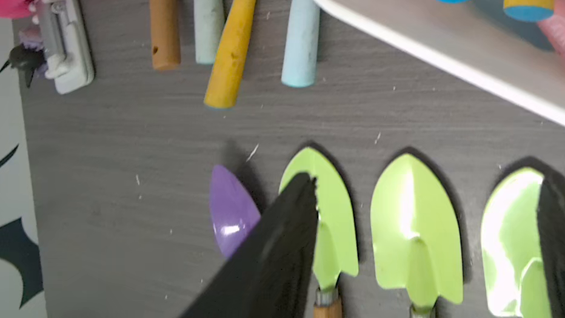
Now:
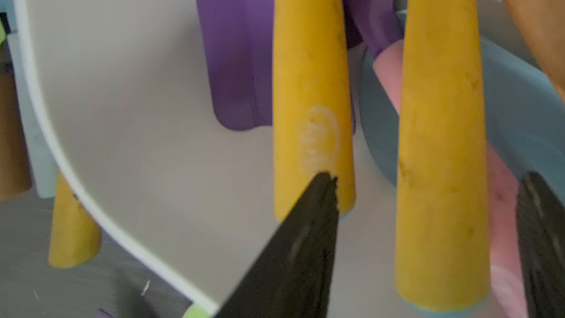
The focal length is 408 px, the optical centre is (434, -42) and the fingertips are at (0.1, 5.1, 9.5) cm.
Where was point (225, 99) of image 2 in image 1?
out of view
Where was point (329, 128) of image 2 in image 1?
out of view
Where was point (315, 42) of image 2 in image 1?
out of view
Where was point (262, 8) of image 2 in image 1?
out of view
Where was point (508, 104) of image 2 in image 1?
out of view
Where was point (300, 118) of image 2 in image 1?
out of view
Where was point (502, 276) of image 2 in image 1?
[557, 19]
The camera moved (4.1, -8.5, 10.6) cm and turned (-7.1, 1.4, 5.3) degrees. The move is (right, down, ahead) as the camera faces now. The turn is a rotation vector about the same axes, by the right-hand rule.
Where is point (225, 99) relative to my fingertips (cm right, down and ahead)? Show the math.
Match in image 1: out of view, so can't triangulate
Depth by eye ≈ 16.8 cm
Right of the camera ≈ -8.6 cm
Down from the camera ≈ 5.4 cm
From the fingertips = (right, down, depth) - fingertips = (-8.6, 5.4, 16.8) - (0.1, 5.1, 9.5) = (-8.7, 0.3, 7.3) cm
Would the fingertips close on that exact spot? no
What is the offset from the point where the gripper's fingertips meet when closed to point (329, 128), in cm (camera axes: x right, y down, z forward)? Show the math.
Match in image 1: out of view, so can't triangulate
Depth by eye ≈ 12.6 cm
Right of the camera ≈ -3.2 cm
Down from the camera ≈ 4.9 cm
From the fingertips = (right, down, depth) - fingertips = (-3.2, 4.9, 12.6) - (0.1, 5.1, 9.5) = (-3.3, -0.2, 3.1) cm
Would the fingertips close on that exact spot? no
